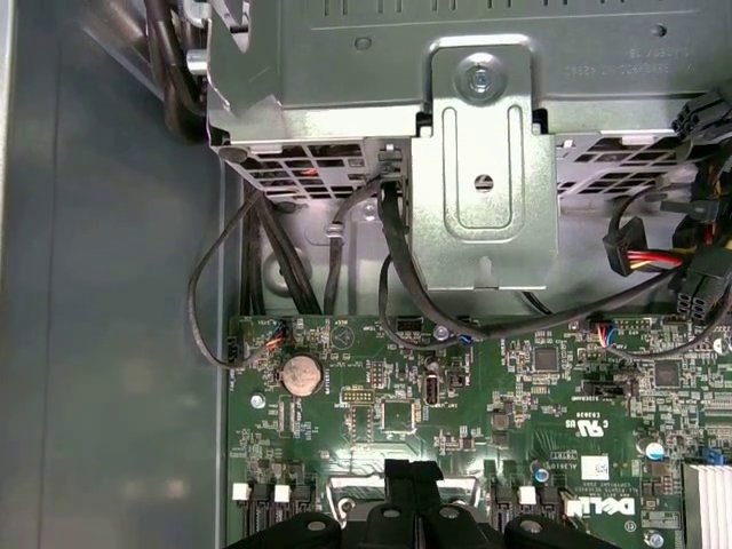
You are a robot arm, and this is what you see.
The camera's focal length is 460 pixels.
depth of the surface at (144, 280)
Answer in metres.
0.166

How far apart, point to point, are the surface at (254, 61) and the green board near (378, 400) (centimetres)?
16.4

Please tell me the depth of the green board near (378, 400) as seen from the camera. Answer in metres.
0.230

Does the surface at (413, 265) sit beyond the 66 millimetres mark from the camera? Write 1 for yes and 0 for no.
1

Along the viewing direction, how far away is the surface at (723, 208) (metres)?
0.145

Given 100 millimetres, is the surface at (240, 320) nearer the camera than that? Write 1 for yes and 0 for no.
0

